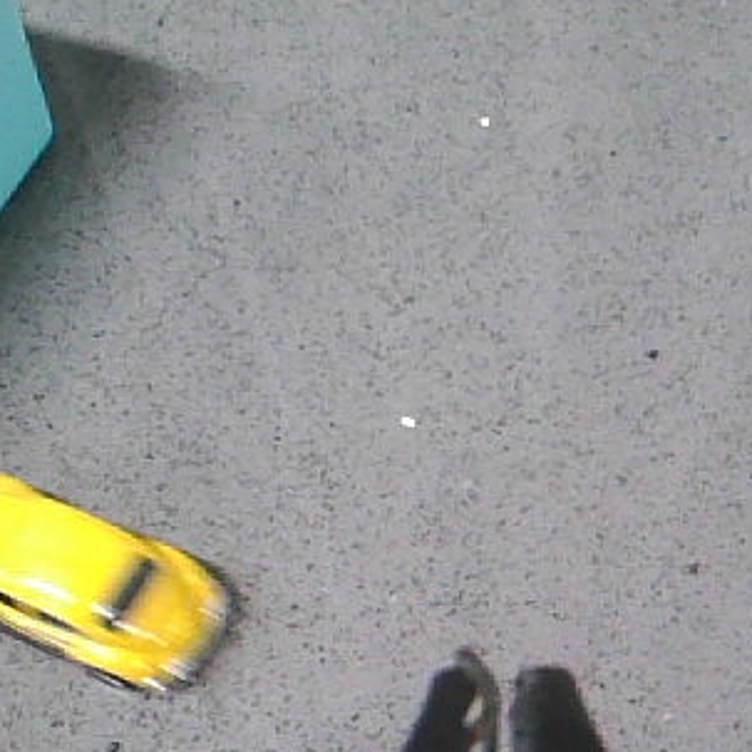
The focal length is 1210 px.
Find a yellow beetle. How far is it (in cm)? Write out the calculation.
Location: (105, 596)
Endpoints: (38, 644), (96, 517)
Span in the image = √((96 - 38)² + (644 - 517)²) = 140 px
Physical span ≈ 4.5 cm
Distance from the camera = focal length × physical span / span in the image = 1210 × 4.5 / 140 = 38.9 cm
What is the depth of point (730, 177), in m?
0.520
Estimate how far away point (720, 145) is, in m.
0.529
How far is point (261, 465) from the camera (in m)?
0.451
